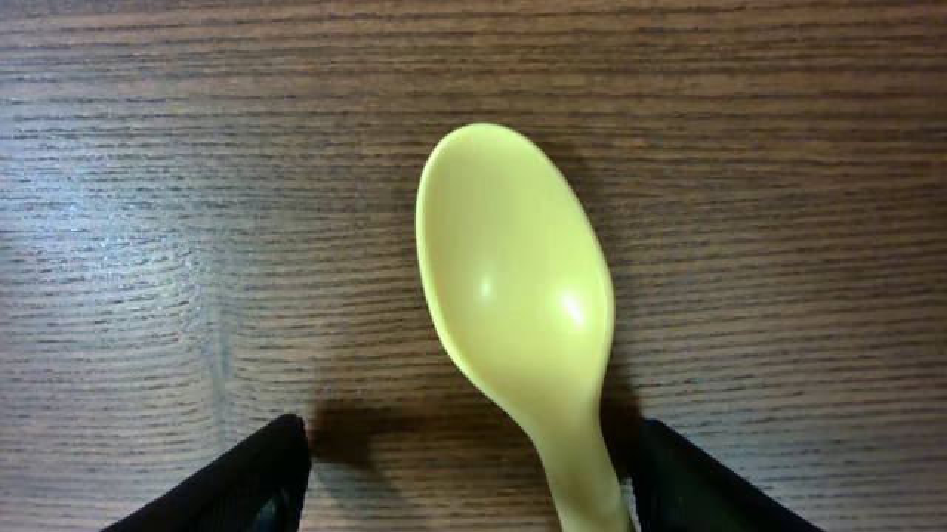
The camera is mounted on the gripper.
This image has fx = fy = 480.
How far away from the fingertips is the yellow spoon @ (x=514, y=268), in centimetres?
3.6
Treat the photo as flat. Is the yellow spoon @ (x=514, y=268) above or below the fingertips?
above
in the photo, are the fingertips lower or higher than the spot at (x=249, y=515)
higher
